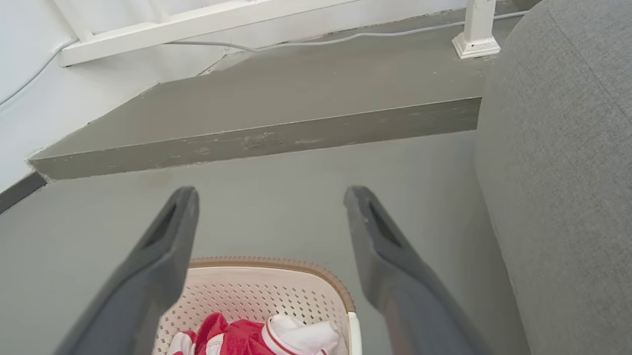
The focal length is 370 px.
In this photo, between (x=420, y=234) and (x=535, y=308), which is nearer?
(x=535, y=308)

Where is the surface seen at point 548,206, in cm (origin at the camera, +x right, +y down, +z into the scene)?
(17.9, 2.2, 31.6)

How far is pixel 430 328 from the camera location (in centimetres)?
7.1

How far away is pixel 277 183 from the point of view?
0.708 meters

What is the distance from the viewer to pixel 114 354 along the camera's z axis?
0.059 metres

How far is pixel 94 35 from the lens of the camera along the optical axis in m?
0.749

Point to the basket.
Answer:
(259, 287)

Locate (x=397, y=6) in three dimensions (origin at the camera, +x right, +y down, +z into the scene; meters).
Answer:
(0.193, -0.406, 0.904)

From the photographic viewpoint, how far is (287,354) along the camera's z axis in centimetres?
44.4

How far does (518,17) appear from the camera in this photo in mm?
813

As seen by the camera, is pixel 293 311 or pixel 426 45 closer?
pixel 293 311

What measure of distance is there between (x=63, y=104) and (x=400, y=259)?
0.958m

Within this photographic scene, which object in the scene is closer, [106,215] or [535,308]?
[535,308]

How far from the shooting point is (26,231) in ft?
2.440

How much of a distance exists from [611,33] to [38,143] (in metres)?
1.014

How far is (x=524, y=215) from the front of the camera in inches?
14.08

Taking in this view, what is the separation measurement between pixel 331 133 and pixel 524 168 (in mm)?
407

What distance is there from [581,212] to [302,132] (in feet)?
1.656
